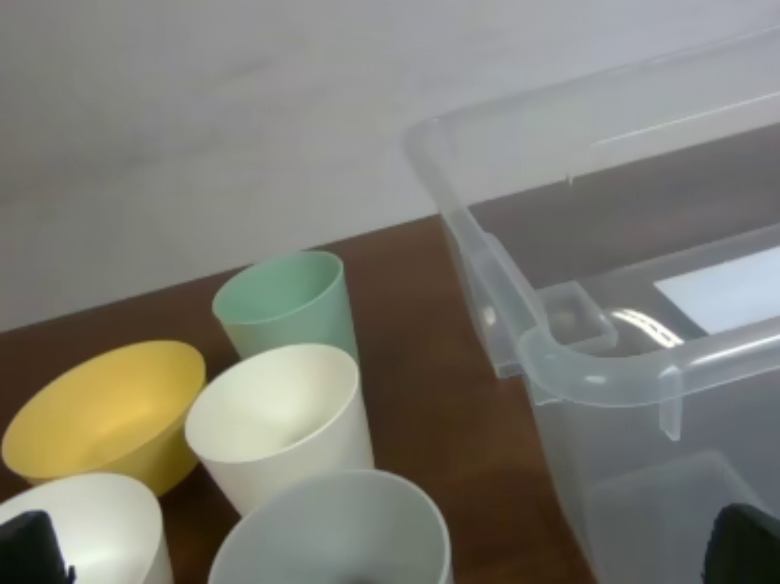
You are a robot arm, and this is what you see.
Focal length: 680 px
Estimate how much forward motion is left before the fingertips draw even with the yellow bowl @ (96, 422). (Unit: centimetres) 28.2 cm
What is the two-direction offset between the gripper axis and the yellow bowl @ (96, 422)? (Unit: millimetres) Left by 189 mm and down by 183 mm
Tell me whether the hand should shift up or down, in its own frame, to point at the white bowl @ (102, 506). Down
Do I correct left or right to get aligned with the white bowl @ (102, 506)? Left
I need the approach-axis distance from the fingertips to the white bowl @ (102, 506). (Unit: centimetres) 18.0 cm
